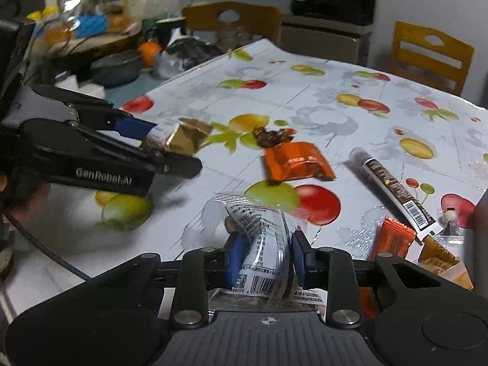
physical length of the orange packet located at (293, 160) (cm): 6.5
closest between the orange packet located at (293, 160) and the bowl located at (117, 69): orange packet
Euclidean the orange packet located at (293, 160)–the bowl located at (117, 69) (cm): 46.0
